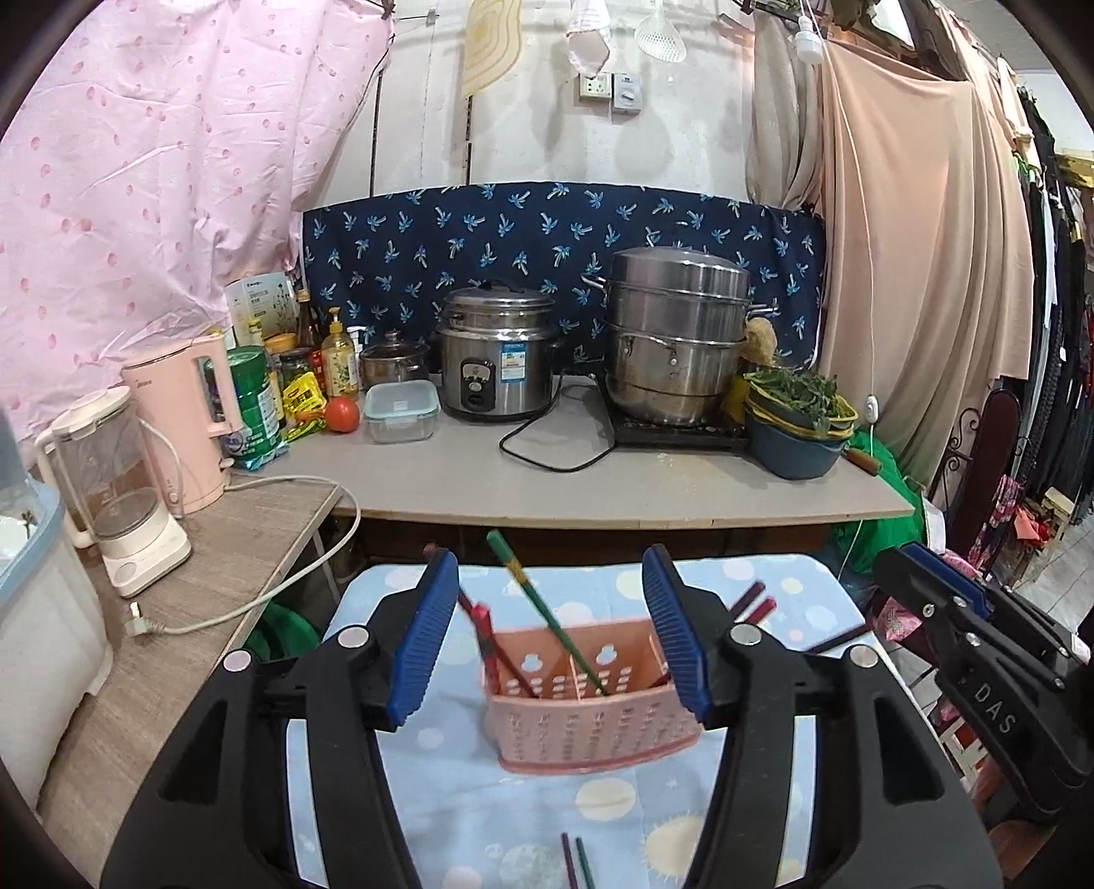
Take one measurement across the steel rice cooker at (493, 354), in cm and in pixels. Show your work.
Real size ≈ 22.2 cm
Endpoints: (441, 354), (550, 354)
Apparent size = 550 - 441 = 109 px
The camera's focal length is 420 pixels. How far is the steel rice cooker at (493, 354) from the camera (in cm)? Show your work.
Distance = focal length × real size / apparent size = 420 × 22.2 / 109 = 85.5 cm
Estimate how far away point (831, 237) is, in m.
0.829
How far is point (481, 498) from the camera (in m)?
0.620
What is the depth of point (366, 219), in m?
0.923
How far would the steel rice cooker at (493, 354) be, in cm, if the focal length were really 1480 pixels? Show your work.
Distance = focal length × real size / apparent size = 1480 × 22.2 / 109 = 301.4 cm
